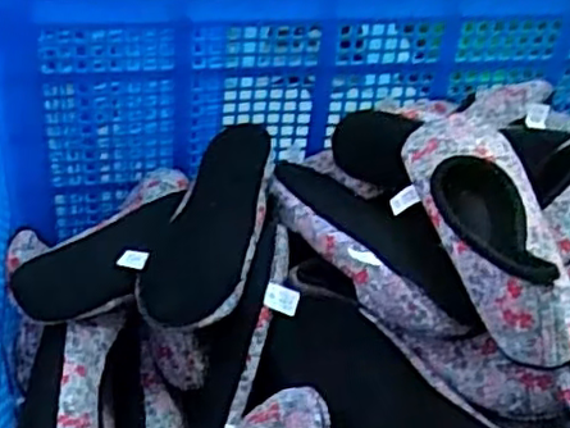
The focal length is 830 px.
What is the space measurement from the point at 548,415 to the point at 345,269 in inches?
7.88

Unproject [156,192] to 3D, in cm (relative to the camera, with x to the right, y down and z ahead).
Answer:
(-13.7, -2.3, 88.1)

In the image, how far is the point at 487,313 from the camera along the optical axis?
616 millimetres

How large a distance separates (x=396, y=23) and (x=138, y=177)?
33.4cm

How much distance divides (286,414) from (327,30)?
1.427 feet

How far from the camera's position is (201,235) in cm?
79.3

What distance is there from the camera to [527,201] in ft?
2.26

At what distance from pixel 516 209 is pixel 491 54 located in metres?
0.34

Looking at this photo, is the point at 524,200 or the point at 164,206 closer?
the point at 524,200

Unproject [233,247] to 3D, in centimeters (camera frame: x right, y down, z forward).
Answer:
(-4.8, 3.2, 77.3)

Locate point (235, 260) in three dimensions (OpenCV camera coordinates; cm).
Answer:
(-4.6, 4.3, 75.9)

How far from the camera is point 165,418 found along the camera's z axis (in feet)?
2.51

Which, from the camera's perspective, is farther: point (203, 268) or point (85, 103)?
point (85, 103)

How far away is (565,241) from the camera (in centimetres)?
71.7

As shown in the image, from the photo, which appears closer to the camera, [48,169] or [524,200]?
[524,200]

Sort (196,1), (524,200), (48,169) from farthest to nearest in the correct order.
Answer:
(48,169)
(196,1)
(524,200)

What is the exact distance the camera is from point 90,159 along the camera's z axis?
929 millimetres

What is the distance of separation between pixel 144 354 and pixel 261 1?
14.91 inches

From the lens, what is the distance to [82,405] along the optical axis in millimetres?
699

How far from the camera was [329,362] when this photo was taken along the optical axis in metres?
0.70

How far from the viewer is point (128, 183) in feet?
3.11

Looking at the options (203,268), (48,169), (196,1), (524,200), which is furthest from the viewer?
(48,169)

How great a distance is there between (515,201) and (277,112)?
334mm
